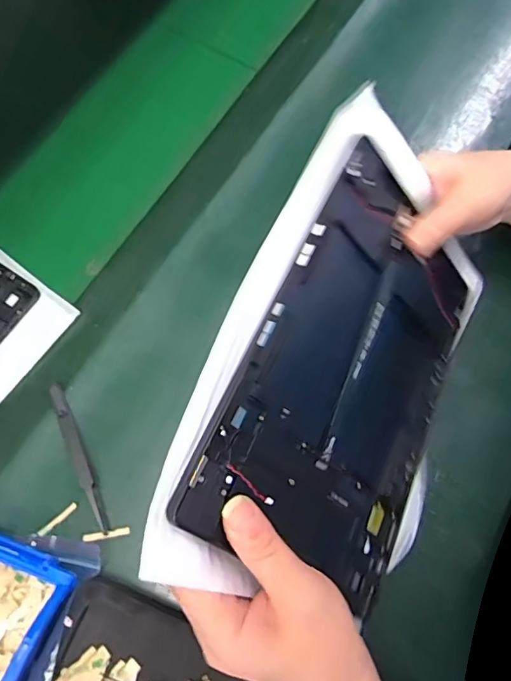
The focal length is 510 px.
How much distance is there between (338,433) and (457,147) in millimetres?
319

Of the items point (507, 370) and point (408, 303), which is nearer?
point (408, 303)

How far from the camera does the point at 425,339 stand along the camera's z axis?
342 millimetres

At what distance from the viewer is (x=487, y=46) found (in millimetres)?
495

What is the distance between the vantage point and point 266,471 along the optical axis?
24.4cm

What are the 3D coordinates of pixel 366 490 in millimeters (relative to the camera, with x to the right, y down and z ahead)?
(65, 87, 295)

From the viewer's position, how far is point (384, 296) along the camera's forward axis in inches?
12.29

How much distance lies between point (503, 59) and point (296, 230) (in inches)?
14.06

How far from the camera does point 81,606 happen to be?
32.4cm

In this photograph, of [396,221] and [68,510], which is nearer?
[396,221]

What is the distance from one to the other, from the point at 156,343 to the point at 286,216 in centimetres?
15.5

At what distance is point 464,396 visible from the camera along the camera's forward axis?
398 millimetres

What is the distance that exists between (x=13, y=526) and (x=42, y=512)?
0.021 metres

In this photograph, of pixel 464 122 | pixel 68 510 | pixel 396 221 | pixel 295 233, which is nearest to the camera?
pixel 295 233

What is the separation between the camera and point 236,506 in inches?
8.83

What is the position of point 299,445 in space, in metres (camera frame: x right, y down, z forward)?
(0.023, 0.054, 0.260)

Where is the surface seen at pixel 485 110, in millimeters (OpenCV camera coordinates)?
(213, -213, 469)

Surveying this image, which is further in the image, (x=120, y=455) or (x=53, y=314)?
(x=53, y=314)

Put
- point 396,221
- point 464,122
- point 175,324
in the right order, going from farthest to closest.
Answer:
point 464,122
point 175,324
point 396,221

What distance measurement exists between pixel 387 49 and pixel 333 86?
0.230 ft

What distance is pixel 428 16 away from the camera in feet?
1.686

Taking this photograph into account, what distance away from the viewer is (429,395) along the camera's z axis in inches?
13.68

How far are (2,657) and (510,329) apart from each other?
1.407ft
